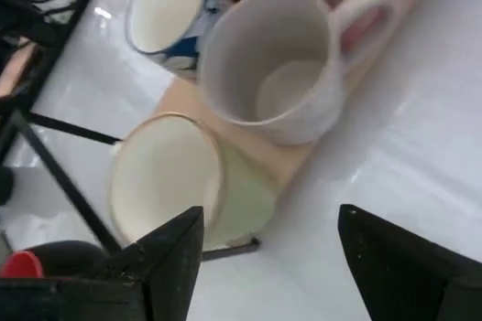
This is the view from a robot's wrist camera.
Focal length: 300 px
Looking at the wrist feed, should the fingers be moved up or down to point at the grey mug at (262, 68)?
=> up
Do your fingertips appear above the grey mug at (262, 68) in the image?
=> no
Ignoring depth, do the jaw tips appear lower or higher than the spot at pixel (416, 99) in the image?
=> lower
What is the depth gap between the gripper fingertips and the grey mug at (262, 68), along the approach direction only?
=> 197 mm
